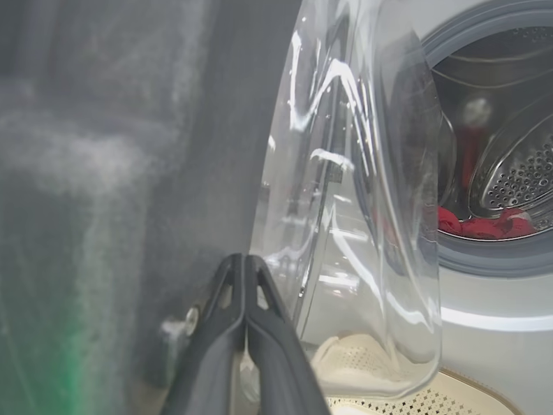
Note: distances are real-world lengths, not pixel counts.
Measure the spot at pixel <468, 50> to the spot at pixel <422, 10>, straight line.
approx 7.4 centimeters
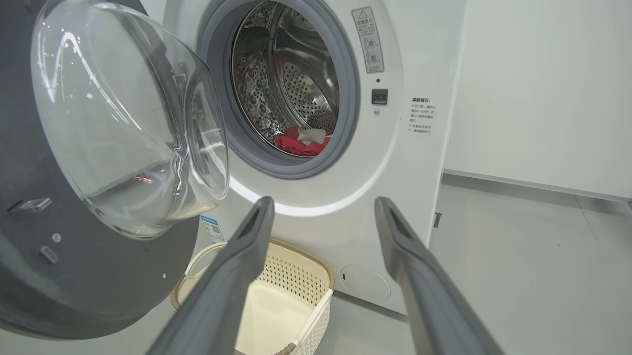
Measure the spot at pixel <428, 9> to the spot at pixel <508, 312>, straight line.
approx 60.9 centimeters
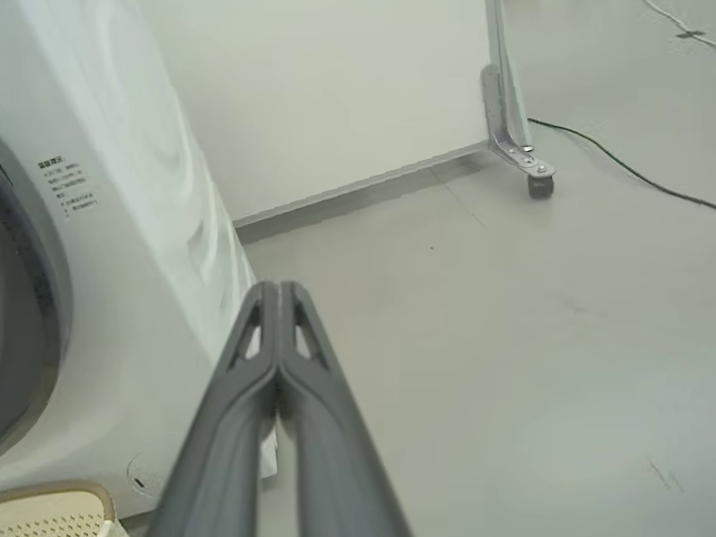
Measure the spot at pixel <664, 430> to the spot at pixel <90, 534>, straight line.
approx 63.8 centimeters
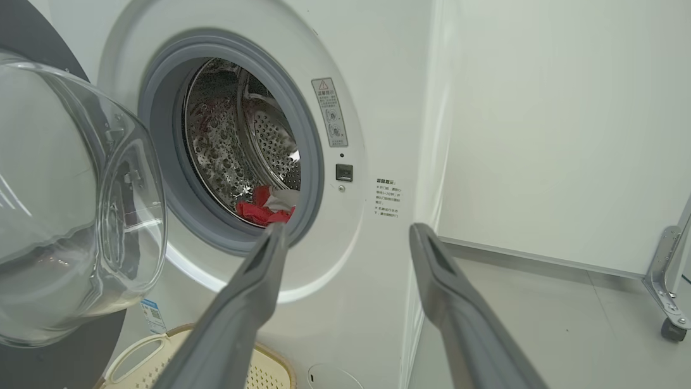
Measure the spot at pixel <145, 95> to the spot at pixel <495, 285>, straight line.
approx 96.2 centimeters
